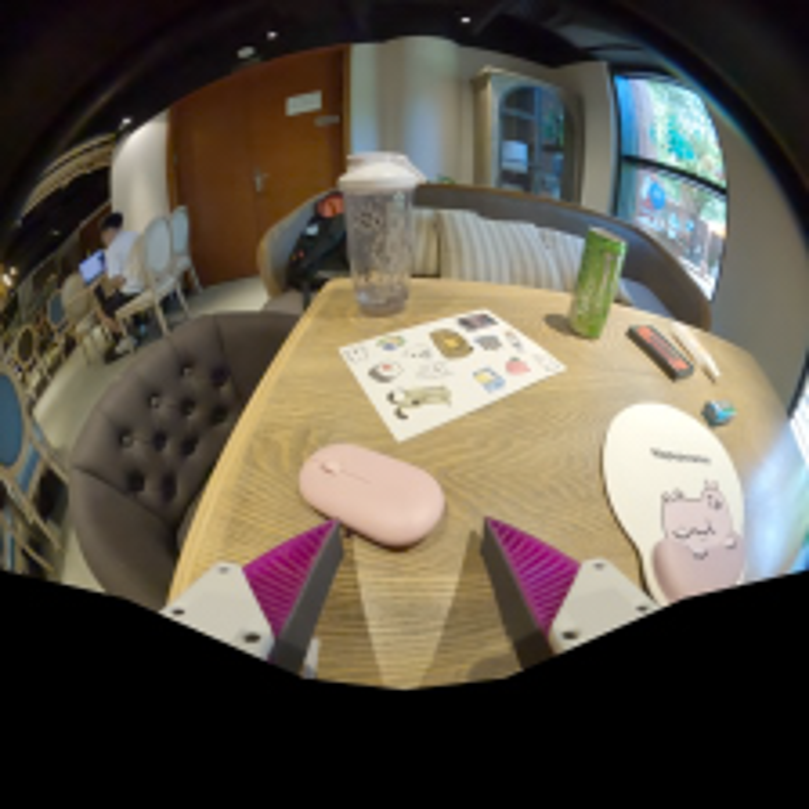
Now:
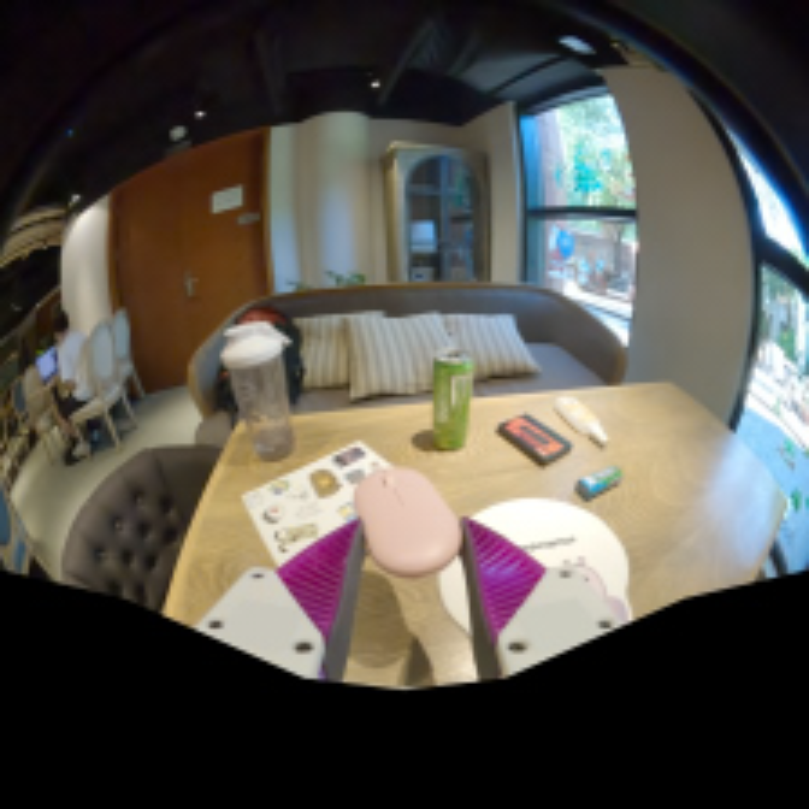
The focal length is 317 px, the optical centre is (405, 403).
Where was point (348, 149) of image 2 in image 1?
[437, 68]
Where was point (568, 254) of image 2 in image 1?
[659, 206]
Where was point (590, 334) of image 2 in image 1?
[679, 284]
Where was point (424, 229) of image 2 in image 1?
[516, 149]
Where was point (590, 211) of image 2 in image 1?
[682, 174]
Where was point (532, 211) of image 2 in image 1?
[626, 157]
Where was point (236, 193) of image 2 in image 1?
[314, 97]
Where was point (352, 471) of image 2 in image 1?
[483, 336]
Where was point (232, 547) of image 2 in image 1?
[323, 409]
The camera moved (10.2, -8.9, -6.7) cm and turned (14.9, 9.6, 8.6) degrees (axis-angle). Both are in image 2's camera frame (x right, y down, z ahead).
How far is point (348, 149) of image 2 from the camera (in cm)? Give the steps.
Same point in image 1: (437, 68)
Lens distortion: too large to triangulate
Depth ≈ 213.4 cm
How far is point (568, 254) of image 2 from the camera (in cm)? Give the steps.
Same point in image 1: (659, 206)
Lens distortion: too large to triangulate
Depth ≈ 179.9 cm
